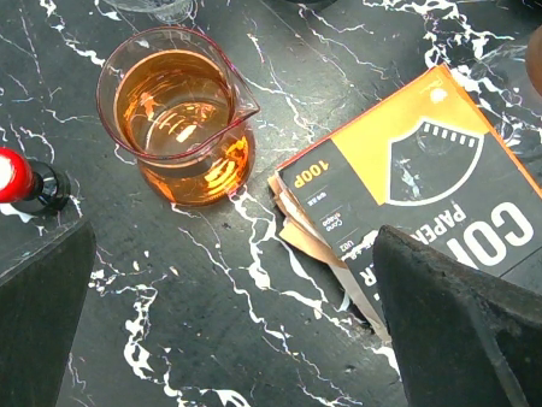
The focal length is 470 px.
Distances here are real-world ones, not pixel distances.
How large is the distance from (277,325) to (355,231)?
97mm

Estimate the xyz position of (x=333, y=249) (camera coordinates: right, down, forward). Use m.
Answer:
(0.038, 0.028, 0.299)

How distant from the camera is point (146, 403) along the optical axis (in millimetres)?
339

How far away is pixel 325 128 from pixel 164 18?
158 mm

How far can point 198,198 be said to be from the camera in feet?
1.115

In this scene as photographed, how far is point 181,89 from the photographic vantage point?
1.006 ft

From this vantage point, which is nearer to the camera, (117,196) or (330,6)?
(117,196)

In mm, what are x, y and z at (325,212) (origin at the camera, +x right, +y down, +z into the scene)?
(34, 5, 302)

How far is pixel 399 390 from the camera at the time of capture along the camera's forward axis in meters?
0.345

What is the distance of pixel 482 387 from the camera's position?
88mm

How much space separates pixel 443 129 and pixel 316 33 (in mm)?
133

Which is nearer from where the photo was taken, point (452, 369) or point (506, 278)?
point (452, 369)

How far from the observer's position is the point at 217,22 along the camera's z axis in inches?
14.77

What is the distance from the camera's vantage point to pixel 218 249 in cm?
35.3

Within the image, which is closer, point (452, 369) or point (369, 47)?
point (452, 369)

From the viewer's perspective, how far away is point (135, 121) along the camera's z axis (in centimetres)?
28.8

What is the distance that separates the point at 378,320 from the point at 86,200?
0.228m

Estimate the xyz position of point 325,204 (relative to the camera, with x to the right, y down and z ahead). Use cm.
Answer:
(3.4, 0.0, 30.3)

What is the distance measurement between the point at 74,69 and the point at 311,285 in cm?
25.3

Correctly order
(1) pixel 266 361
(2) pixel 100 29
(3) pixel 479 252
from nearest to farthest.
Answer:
(3) pixel 479 252 → (1) pixel 266 361 → (2) pixel 100 29

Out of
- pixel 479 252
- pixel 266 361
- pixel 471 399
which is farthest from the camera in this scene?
pixel 266 361

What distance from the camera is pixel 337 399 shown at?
0.343m

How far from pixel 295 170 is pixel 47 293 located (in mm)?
210
